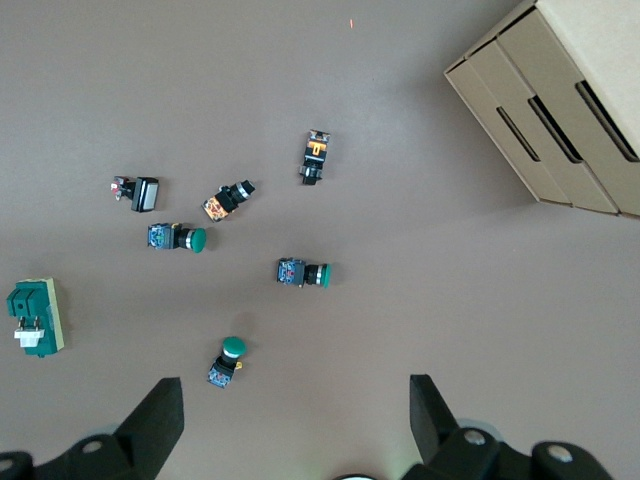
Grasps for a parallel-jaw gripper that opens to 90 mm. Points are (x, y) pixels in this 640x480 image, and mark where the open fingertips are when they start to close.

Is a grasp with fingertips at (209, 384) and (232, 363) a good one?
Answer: No

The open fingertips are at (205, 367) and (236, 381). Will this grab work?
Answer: Yes

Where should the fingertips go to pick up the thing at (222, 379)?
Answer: [[213, 351], [248, 366]]

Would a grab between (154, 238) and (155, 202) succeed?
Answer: No

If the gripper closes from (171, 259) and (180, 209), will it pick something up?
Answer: Yes

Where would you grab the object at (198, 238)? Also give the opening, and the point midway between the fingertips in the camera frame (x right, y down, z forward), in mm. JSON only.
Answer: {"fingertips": [[179, 253], [181, 217]], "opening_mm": 57, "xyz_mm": [-217, -10, 590]}

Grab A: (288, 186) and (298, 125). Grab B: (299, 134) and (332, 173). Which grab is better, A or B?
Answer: B

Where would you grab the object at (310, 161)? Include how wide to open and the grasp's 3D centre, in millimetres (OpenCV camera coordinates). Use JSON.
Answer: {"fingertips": [[298, 155], [331, 162]], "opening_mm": 49, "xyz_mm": [-10, -120, 565]}

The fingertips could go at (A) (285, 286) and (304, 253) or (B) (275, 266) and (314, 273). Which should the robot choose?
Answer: A

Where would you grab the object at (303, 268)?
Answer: [[302, 245], [309, 291]]

